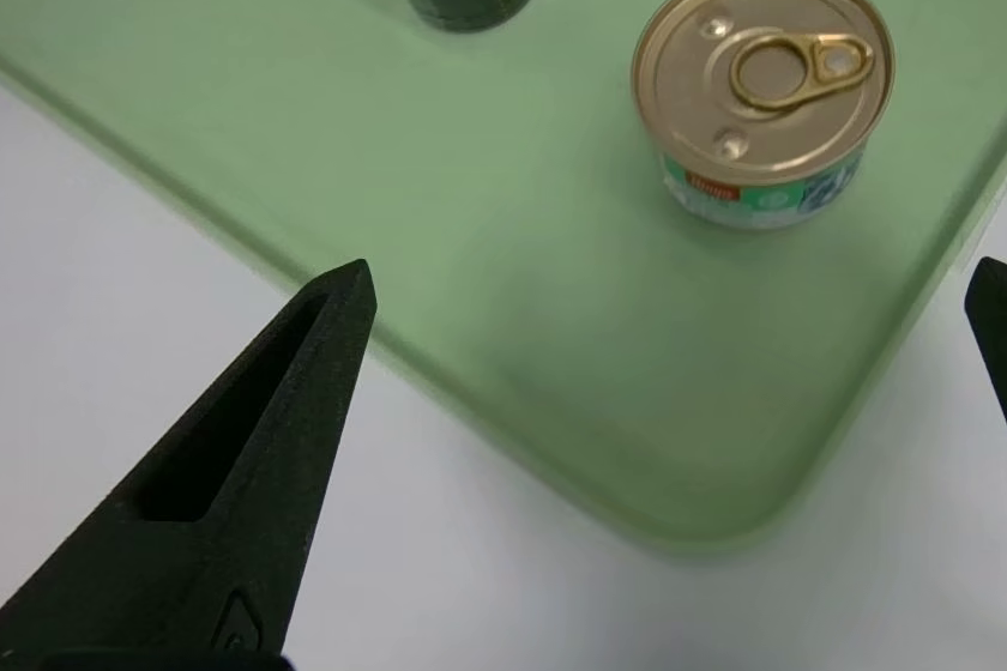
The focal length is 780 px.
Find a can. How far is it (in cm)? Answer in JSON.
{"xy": [763, 59], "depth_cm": 20.0}
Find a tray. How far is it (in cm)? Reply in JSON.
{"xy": [661, 346], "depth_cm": 21.9}
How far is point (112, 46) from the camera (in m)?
0.29
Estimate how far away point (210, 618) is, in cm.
6.8
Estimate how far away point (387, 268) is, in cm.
24.1
